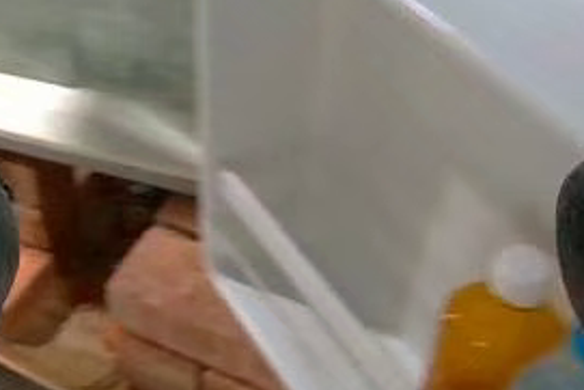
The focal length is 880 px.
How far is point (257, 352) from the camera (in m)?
0.770
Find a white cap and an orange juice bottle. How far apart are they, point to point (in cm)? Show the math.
White cap: pixel (520, 270), depth ≈ 42.9 cm
Orange juice bottle: pixel (501, 324), depth ≈ 44.4 cm
Gap in the image plane ≈ 3.0 cm
Depth gap = 44.4 - 42.9 = 1.5 cm
Distance = √(gap in the image plane² + depth gap²) = √(3.0² + 1.5²) = 3.4 cm
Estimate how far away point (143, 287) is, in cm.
81.5
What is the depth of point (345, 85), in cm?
54.7
